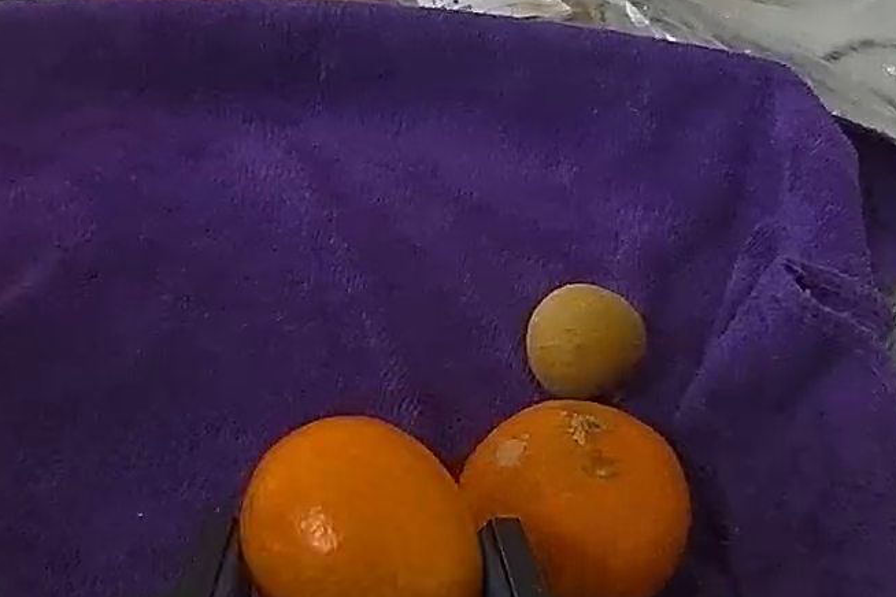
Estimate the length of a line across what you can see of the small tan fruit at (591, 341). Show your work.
Actual span ≈ 2.5 cm
Edge pixels: (525, 341), (645, 341)
Span in pixels = 645 - 525 = 120 px
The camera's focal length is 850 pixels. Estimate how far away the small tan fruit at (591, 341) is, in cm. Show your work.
Depth = focal length × actual span / span in pixels = 850 × 2.5 / 120 = 17.7 cm
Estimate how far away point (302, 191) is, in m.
0.226
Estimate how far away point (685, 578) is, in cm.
14.6
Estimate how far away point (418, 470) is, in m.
0.110
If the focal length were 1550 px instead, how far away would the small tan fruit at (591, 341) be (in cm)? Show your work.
Depth = focal length × actual span / span in pixels = 1550 × 2.5 / 120 = 32.3 cm
